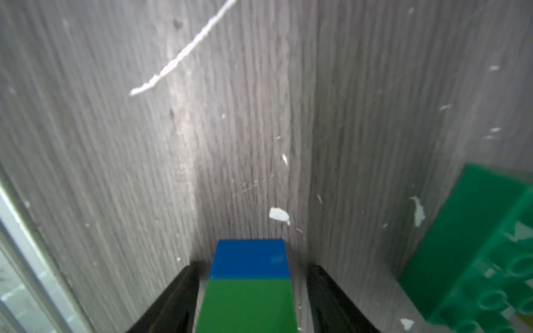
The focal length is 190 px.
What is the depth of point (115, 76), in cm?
6.4
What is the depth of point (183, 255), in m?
0.092
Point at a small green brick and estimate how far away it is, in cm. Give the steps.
Pixel: (245, 305)
Endpoints: (201, 305), (293, 305)
Size in the image = 293 − 201 = 92 px
Actual size ≈ 3.0 cm
Depth = focal length × actual size / size in the image = 190 × 3.0 / 92 = 6.2 cm
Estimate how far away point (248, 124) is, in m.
0.068
